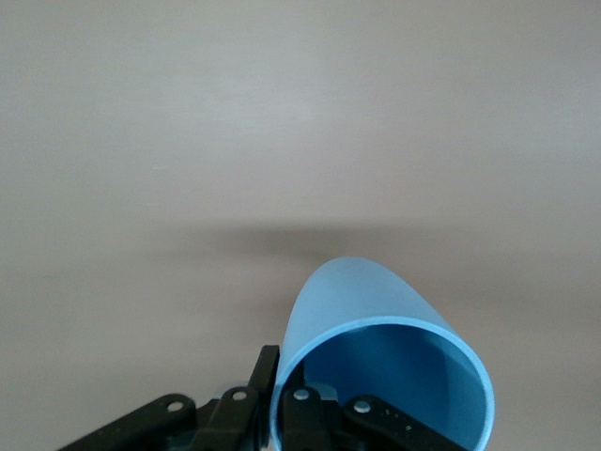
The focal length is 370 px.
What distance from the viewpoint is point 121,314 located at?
350 millimetres

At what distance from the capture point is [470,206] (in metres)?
0.352

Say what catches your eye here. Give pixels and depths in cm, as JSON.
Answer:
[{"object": "light-blue cup", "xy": [357, 301], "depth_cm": 13.9}]

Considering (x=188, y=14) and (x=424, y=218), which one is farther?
(x=424, y=218)

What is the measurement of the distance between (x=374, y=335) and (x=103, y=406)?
309 mm

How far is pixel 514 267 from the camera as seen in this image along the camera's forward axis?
0.366 m

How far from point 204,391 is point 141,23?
1.141 ft

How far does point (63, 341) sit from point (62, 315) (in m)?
0.027

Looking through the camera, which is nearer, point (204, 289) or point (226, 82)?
point (226, 82)

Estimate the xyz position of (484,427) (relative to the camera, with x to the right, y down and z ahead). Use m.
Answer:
(0.063, 0.069, 0.126)

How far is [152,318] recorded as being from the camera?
35.3 cm

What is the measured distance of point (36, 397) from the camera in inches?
14.16

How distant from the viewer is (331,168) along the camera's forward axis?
33.7 centimetres

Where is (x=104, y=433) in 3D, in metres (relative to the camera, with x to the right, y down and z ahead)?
(-0.054, 0.056, 0.098)

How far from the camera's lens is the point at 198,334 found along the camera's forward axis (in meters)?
0.358

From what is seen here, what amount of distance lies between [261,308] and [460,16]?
324mm

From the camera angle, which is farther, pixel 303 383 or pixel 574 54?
pixel 574 54

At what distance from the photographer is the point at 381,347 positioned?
0.206 m
